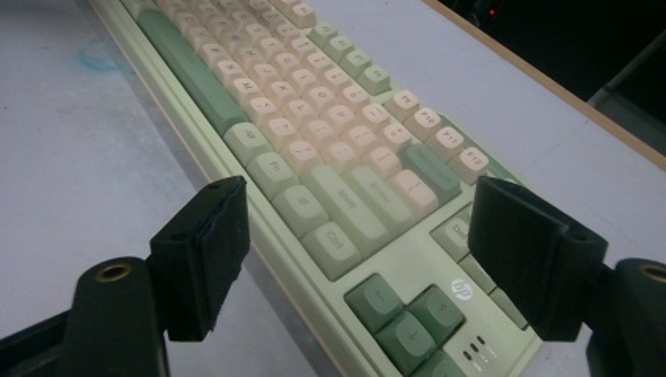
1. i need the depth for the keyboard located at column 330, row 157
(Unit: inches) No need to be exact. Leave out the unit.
7
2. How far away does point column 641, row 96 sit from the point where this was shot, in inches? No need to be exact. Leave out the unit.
50
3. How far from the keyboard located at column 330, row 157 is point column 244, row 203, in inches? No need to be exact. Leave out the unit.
3
